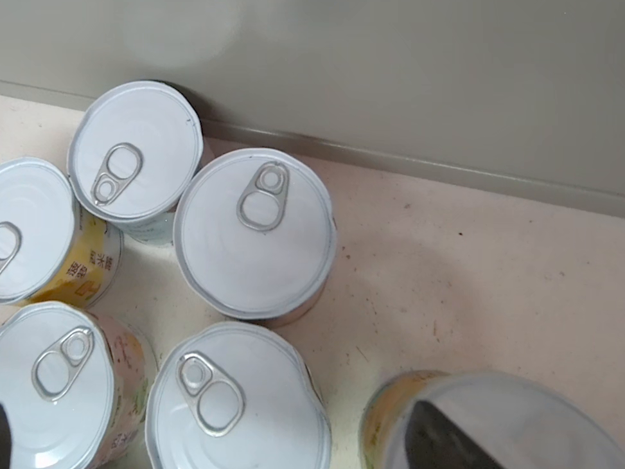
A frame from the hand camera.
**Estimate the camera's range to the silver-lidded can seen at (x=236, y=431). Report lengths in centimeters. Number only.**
18.2

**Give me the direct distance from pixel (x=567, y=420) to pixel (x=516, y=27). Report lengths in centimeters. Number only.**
11.3

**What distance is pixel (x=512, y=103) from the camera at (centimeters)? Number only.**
19.0

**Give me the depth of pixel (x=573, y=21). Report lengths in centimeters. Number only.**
14.6

